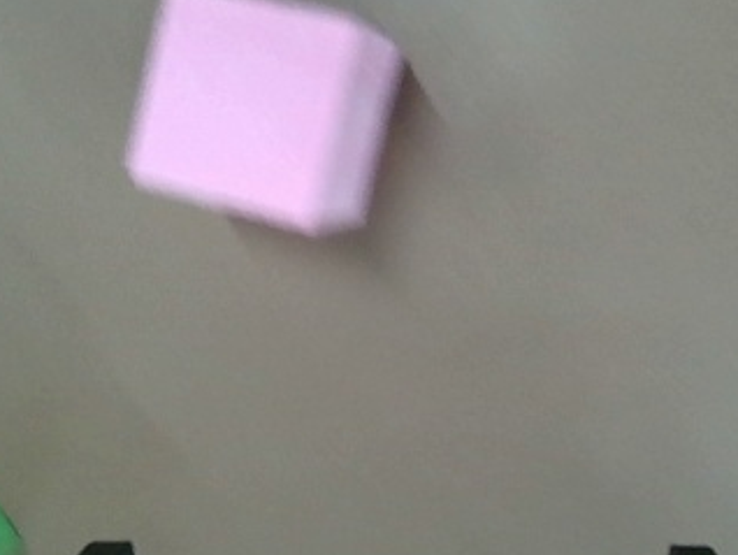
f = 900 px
The point at 221,210 sits thirty-four centimetres from the camera.
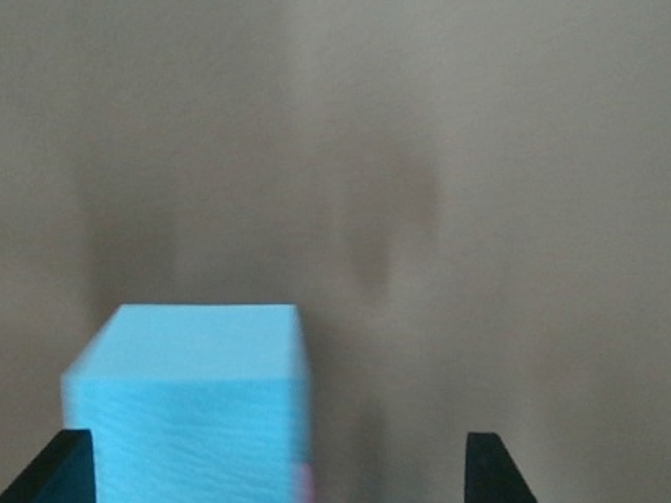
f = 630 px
The point at 7,428 sits twenty-two centimetres from the camera.
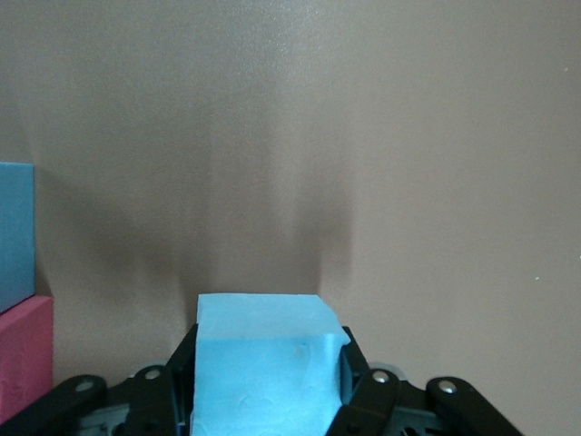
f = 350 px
The point at 82,241 sits sixteen centimetres from the camera.
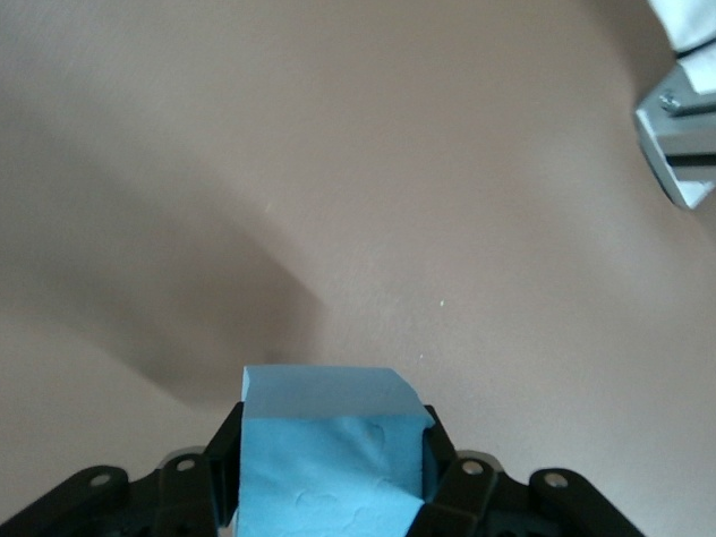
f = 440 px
The point at 687,397 sits thirty-three centimetres from the camera.
